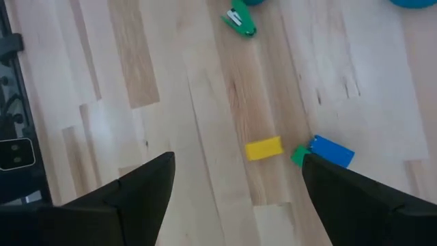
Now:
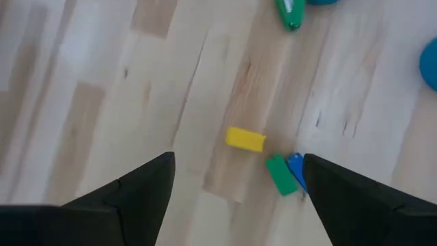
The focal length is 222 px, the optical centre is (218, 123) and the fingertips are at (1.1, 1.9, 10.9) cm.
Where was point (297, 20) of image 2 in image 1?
[250, 27]
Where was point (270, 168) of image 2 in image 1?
[298, 161]
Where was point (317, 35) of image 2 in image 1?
[275, 26]
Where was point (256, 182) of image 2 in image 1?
[293, 177]
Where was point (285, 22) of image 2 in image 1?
[242, 34]
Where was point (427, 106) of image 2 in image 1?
[415, 25]
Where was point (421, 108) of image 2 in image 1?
[411, 30]
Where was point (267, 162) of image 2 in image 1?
[292, 156]
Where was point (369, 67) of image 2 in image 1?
[338, 26]
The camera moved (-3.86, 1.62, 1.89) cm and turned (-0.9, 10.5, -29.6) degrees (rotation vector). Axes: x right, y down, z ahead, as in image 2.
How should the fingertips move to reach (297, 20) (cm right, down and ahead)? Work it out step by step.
Match in image 1: (250, 27)
Lens distortion: small
Corrected for the turn = (250, 27) rotated by (0.9, -10.5, 29.6) degrees = (254, 43)
Shift in x = 254 - 297 = -43 px
Pixels from centre = 254 - 218 = 36 px
Depth = (focal length · move right - pixels from centre · move ahead) / shift = (222 · (-3.86) - 36 · 1.89) / (-43) = (-856.92 - 68.04) / (-43) = -924.96 / (-43) = 21.5 cm
Right of the camera = (x - centre x) · depth / focal length = (297 - 218) · 21.5 / 222 = 7.7 cm
Down from the camera = (y - centre y) · depth / focal length = (20 - 123) · 21.5 / 222 = -10.0 cm
From the fingertips = (right, down, depth) - fingertips = (7.7, -10.0, 21.5) - (1.1, 1.9, 10.9) = (6.6, -11.9, 10.6) cm
Between the fingers? no
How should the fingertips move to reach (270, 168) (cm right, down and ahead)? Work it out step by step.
Match in image 1: (298, 161)
Lens distortion: small
Corrected for the turn = (298, 161) rotated by (0.9, -10.5, 29.6) degrees = (229, 179)
Shift in x = 229 - 270 = -41 px
Pixels from centre = 229 - 218 = 11 px
Depth = (focal length · move right - pixels from centre · move ahead) / shift = (222 · (-3.86) - 11 · 1.89) / (-41) = (-856.92 - 20.79) / (-41) = -877.71 / (-41) = 21.4 cm
Right of the camera = (x - centre x) · depth / focal length = (270 - 218) · 21.4 / 222 = 5.0 cm
Down from the camera = (y - centre y) · depth / focal length = (168 - 123) · 21.4 / 222 = 4.3 cm
From the fingertips = (right, down, depth) - fingertips = (5.0, 4.3, 21.4) - (1.1, 1.9, 10.9) = (3.9, 2.4, 10.5) cm
Between the fingers? no
